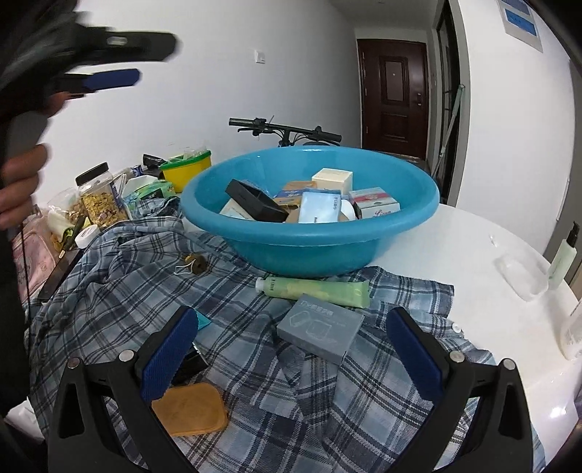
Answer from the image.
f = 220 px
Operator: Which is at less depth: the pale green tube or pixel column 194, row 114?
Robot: The pale green tube
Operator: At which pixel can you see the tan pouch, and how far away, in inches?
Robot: column 191, row 409, 4.8 inches
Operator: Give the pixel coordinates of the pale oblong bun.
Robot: No pale oblong bun visible
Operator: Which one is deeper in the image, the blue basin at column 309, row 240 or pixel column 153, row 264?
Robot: Pixel column 153, row 264
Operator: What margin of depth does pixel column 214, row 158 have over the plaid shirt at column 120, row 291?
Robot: 30.1 inches
